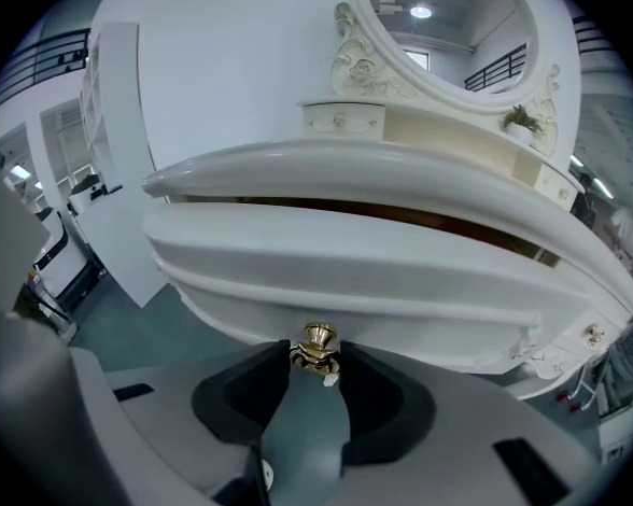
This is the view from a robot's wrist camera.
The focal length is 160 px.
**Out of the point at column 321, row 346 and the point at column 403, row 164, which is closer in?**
the point at column 403, row 164

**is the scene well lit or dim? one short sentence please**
the scene is well lit, with bright white surfaces and ceiling lights on.

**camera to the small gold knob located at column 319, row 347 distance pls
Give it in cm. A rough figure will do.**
9 cm

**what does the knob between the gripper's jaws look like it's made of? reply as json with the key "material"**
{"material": "gold-colored metal"}

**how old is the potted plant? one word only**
unknown

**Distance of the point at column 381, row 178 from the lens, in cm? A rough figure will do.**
7 cm

